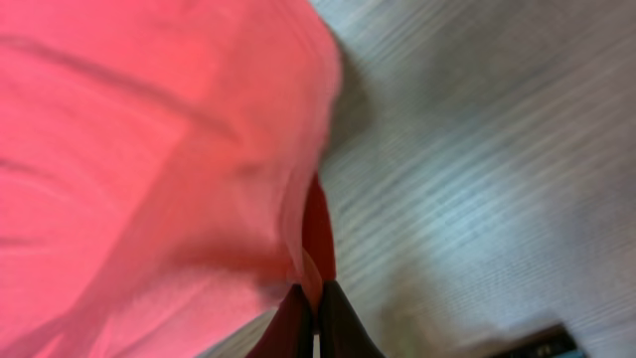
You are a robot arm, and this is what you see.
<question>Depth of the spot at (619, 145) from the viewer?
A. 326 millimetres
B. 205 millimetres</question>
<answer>B.</answer>
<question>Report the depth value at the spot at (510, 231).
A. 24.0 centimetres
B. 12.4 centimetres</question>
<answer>A.</answer>
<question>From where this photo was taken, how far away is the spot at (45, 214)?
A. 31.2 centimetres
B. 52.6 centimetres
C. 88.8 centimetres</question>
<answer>A.</answer>
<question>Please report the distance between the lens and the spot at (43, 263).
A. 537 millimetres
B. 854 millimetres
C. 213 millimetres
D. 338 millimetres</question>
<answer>D.</answer>
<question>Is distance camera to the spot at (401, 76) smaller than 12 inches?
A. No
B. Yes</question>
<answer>B.</answer>
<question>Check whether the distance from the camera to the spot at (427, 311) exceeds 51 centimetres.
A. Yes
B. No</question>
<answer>B.</answer>
